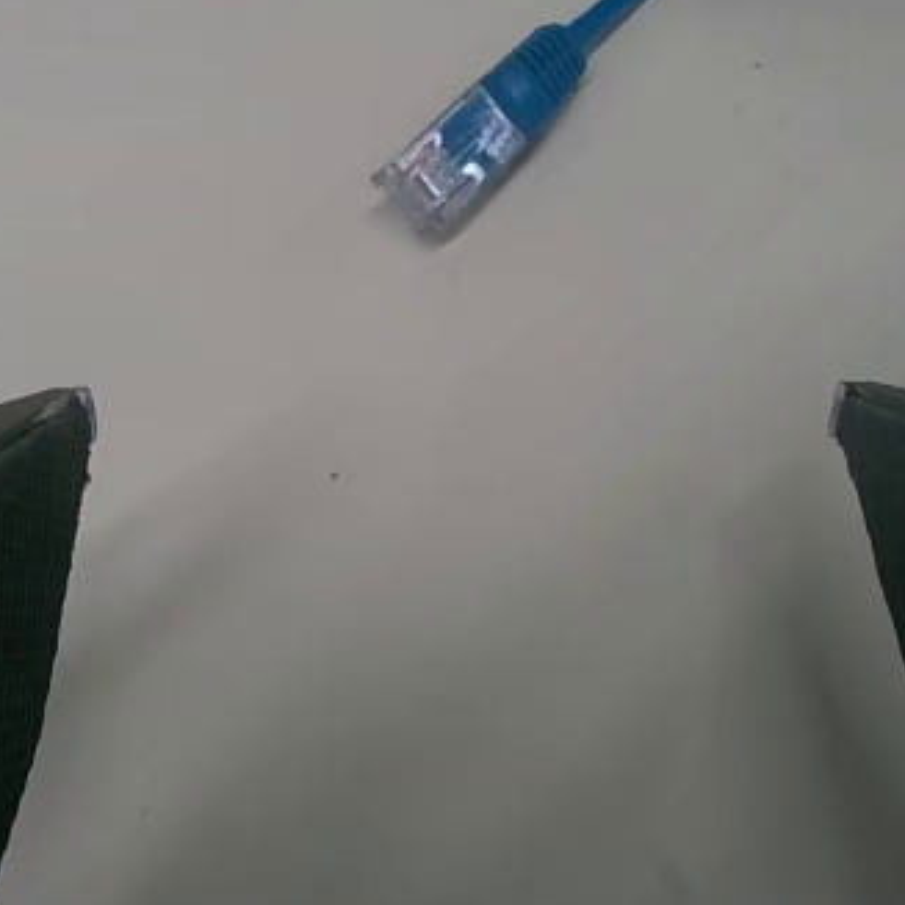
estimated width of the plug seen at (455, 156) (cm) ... 1.2
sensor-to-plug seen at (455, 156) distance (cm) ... 15.6
